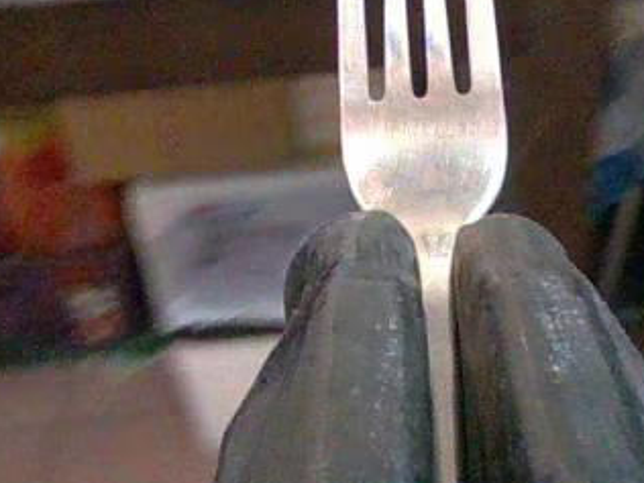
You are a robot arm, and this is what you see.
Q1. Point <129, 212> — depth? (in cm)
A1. It's about 113.5 cm away.

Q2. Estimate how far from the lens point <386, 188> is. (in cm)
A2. The depth is 11.5 cm.

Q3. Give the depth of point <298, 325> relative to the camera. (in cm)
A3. Point <298, 325> sits about 7.7 cm away.

